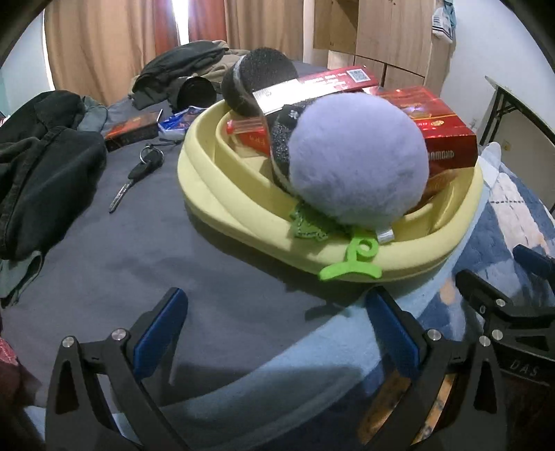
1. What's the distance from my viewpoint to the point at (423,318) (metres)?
0.092 meters.
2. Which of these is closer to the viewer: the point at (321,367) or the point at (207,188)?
The point at (321,367).
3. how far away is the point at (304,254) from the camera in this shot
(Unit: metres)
0.089 meters.
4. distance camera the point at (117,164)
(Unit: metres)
0.201 meters.
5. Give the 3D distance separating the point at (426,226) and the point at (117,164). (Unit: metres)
0.313 meters.
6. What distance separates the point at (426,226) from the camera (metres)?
0.108 meters.
